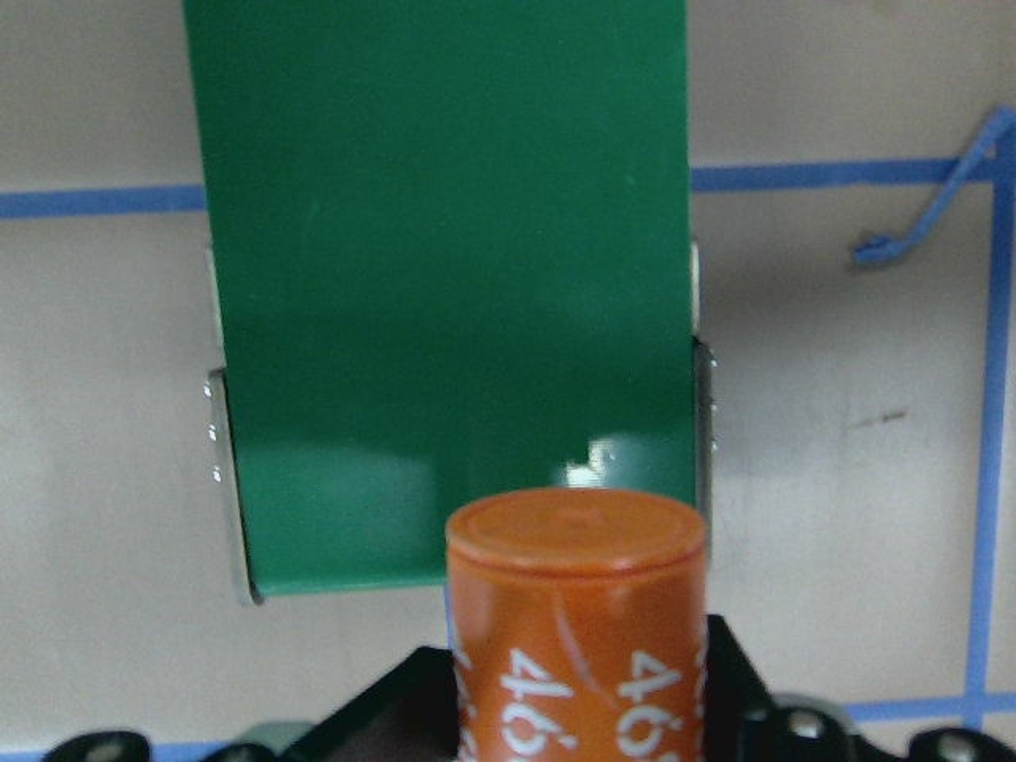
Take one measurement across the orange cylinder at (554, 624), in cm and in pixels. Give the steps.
Actual span ≈ 4.6 cm
Edges: (453, 624), (705, 624)
Apparent span = 705 - 453 = 252 px
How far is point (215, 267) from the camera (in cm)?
21.7
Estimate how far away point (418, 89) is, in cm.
21.3
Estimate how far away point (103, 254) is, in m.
0.292
